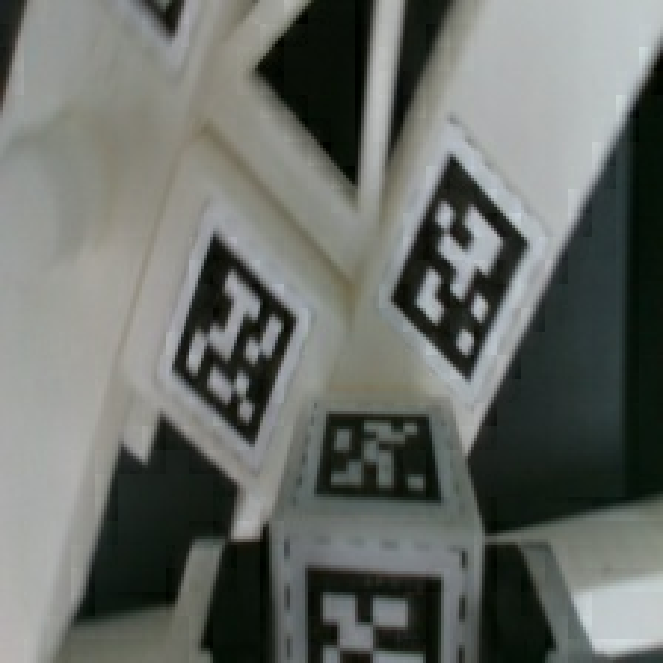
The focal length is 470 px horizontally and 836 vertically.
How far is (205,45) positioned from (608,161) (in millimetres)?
165

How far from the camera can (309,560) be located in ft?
0.219

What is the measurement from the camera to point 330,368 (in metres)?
0.099

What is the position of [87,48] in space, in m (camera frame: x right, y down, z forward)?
(-0.046, -0.029, 0.087)

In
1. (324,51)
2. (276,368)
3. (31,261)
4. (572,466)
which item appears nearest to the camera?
(31,261)

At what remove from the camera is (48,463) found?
0.102 m

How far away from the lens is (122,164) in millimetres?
91

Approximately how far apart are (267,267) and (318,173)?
16 mm

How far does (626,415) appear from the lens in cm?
20.7

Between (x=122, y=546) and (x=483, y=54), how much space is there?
0.685 feet

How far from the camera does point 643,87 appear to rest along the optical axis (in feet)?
0.593

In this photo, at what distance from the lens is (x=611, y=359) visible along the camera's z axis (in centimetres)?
20.2

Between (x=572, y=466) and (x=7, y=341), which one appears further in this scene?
(x=572, y=466)

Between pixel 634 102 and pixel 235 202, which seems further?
pixel 634 102

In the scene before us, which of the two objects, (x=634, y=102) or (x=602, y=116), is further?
(x=634, y=102)

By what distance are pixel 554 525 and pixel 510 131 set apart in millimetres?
158

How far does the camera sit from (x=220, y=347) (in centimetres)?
9.8

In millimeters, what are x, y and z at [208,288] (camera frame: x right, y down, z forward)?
(-26, -4, 96)

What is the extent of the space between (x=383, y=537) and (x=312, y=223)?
0.157 feet

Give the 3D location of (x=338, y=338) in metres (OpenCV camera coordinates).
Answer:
(0.001, 0.002, 0.098)

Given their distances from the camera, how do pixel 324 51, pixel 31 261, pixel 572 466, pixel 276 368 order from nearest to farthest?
pixel 31 261, pixel 276 368, pixel 324 51, pixel 572 466

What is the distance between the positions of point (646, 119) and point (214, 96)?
6.76 inches

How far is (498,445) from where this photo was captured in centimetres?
21.1
